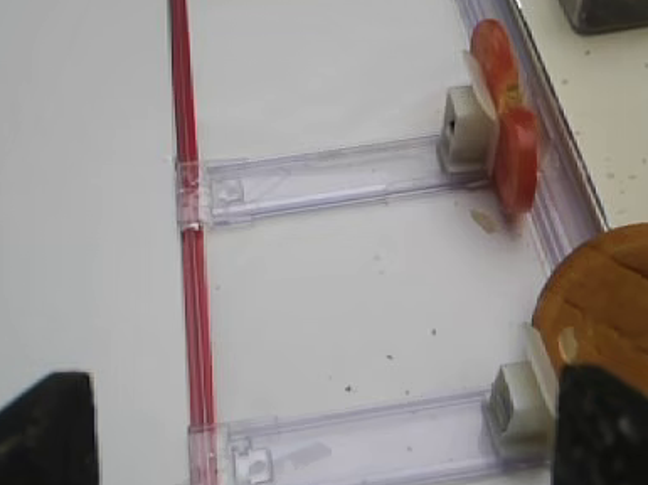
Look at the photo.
The forward distance from the fingertips along the tool axis to the red strip is 241 millimetres.
The forward distance from the fingertips along the tool axis to the tomato slice located at (514,172) is 231 millimetres.
Seen from the wrist camera, the red strip is offset from the fingertips by 55 millimetres left.
To line the gripper up with the tomato slice located at (514,172), it needs to move 84 millimetres right.
